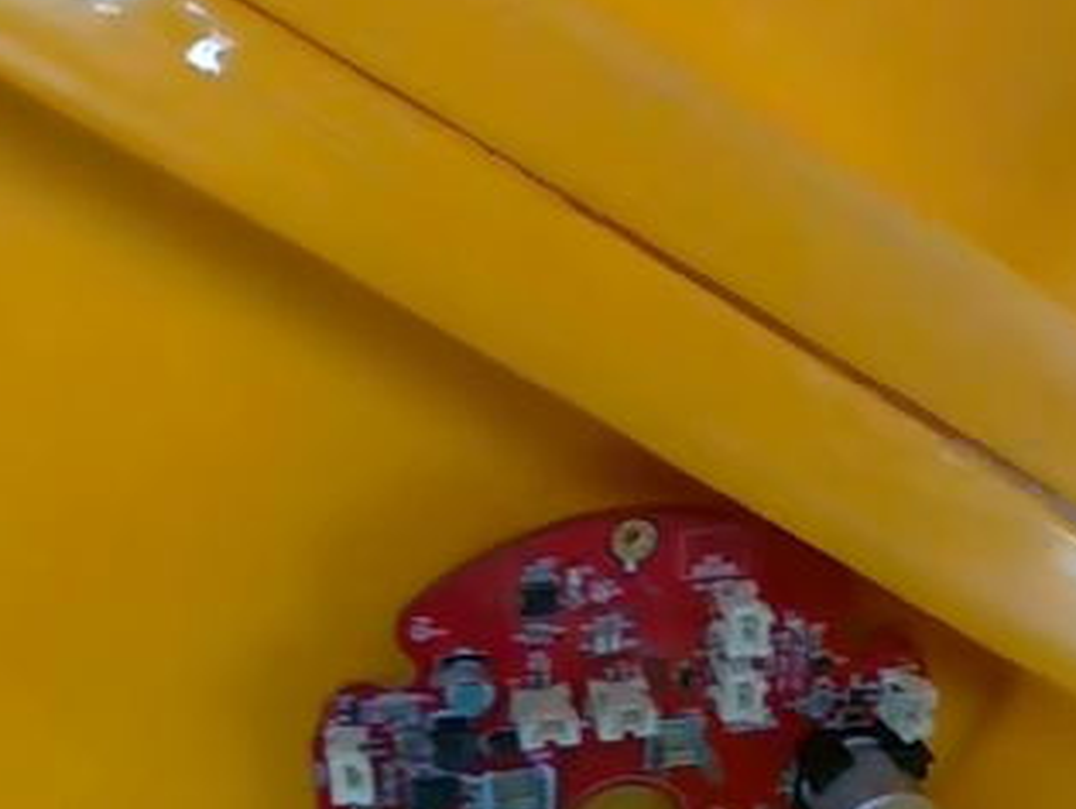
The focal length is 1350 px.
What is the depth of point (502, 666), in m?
0.19
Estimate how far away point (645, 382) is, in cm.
12.3
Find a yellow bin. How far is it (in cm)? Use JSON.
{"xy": [436, 135], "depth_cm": 11.5}
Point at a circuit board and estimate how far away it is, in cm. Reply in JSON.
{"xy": [711, 659], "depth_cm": 19.0}
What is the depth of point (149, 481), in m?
0.19
